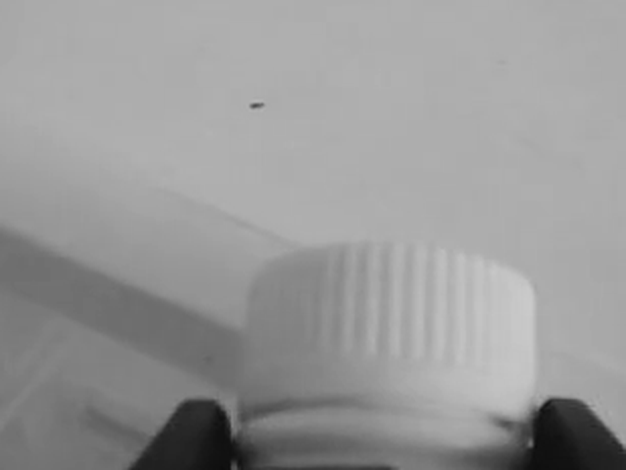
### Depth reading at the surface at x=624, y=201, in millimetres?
164 mm

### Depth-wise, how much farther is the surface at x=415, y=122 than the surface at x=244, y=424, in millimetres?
67 mm

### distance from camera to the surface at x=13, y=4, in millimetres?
194 mm

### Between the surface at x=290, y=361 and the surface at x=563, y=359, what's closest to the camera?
the surface at x=290, y=361

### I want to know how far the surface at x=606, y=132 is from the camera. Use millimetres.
176 mm

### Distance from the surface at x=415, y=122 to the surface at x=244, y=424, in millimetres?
83 mm

